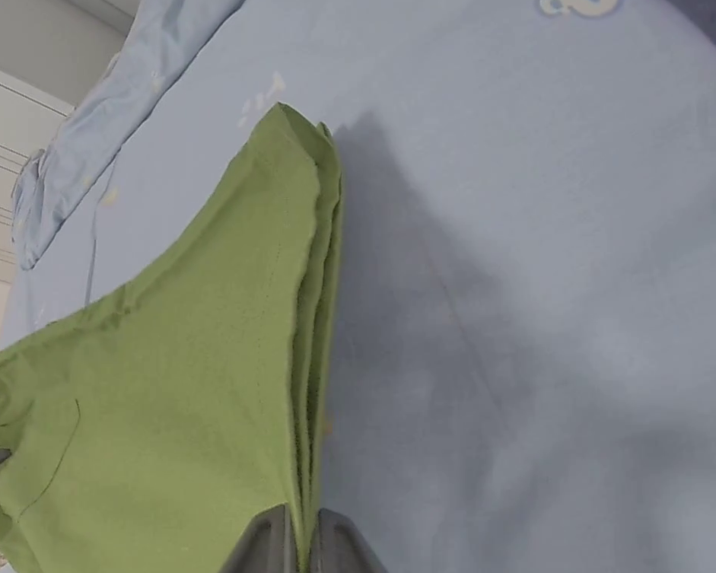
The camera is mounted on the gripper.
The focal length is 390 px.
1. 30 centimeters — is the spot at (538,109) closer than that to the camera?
Yes
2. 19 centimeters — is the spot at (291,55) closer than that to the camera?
No
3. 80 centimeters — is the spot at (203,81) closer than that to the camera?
Yes
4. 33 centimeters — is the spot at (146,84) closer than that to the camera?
No
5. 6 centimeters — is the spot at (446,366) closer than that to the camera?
No
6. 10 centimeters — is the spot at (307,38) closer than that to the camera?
No
